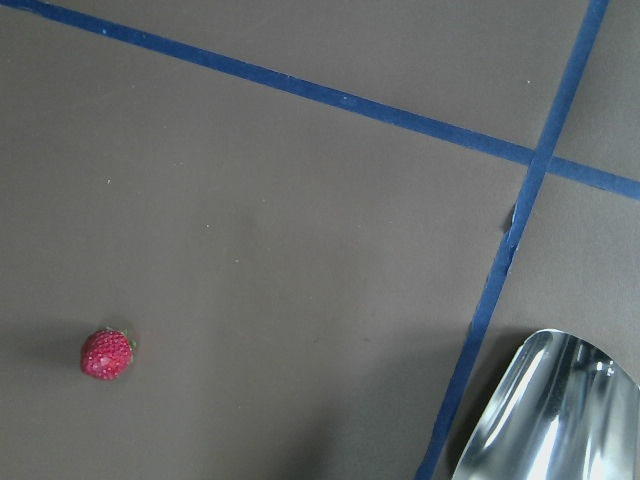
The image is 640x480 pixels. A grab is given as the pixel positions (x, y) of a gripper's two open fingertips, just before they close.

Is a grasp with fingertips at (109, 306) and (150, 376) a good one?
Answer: No

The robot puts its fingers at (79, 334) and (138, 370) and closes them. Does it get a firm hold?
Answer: Yes

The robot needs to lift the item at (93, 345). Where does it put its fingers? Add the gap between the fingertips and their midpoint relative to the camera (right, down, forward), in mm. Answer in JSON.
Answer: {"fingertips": [[90, 316], [129, 387]], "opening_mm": 55, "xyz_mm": [-143, 77, 312]}

